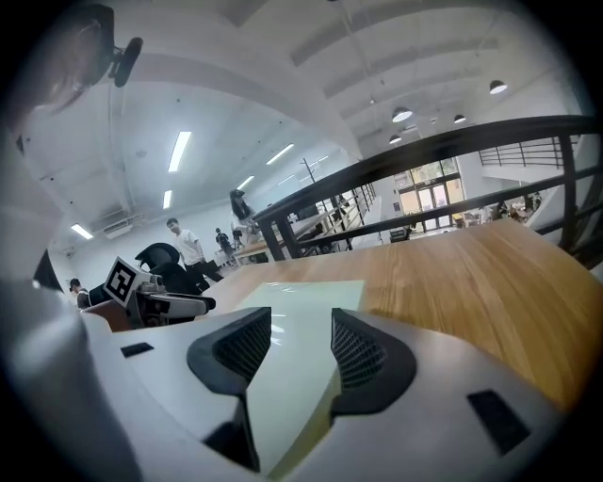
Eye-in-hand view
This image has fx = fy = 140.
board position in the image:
[293, 312]
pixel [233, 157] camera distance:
4.3 metres.
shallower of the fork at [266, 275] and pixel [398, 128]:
Not found.
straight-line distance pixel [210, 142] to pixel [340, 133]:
3.6 metres.
